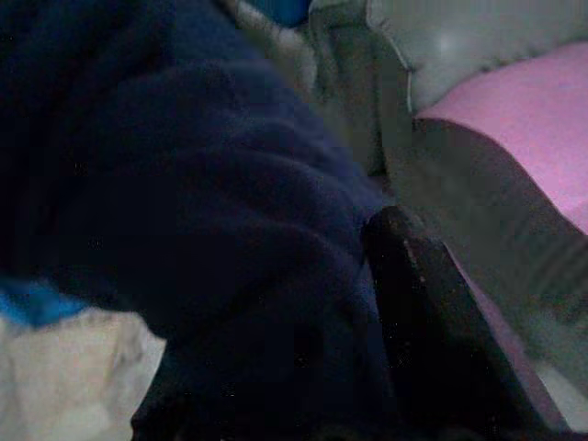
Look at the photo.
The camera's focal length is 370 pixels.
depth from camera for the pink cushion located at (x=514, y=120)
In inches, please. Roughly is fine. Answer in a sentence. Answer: The pink cushion located at (x=514, y=120) is at a depth of 20 in.
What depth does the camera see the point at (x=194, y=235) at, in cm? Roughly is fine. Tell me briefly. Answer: The point at (x=194, y=235) sits 6 cm from the camera.
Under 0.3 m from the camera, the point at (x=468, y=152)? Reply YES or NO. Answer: NO.
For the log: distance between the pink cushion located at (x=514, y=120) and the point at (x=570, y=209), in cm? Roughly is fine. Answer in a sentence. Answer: The real-world distance between the pink cushion located at (x=514, y=120) and the point at (x=570, y=209) is approximately 15 cm.
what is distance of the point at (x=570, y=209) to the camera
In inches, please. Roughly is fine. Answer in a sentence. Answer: The point at (x=570, y=209) lies at roughly 17 in from the camera.
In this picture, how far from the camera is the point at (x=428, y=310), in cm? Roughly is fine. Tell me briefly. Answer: The point at (x=428, y=310) sits 6 cm from the camera.
